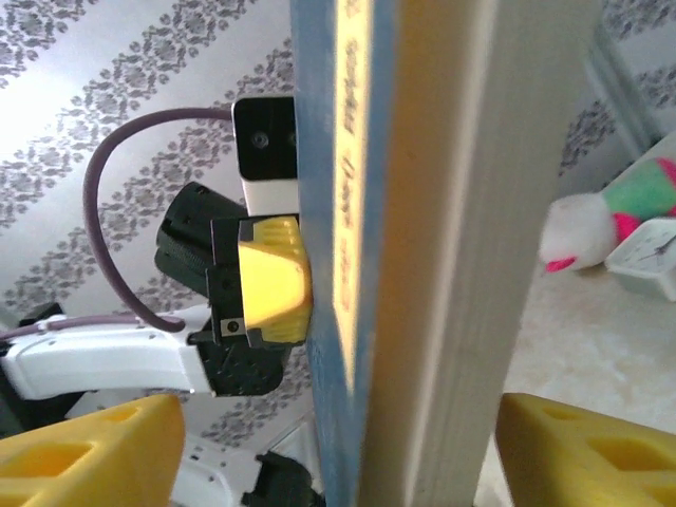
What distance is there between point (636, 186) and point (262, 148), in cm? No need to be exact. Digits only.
51
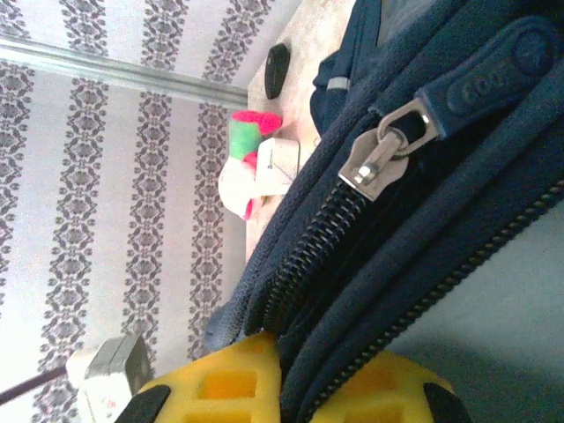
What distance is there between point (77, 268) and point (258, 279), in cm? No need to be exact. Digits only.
72
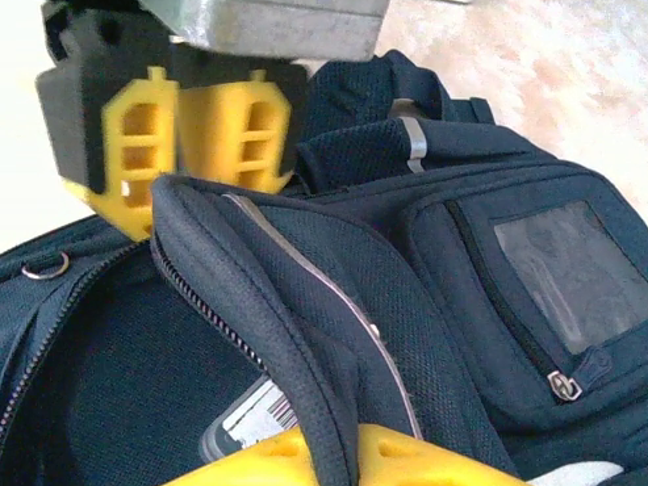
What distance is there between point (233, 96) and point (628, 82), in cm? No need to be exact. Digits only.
46
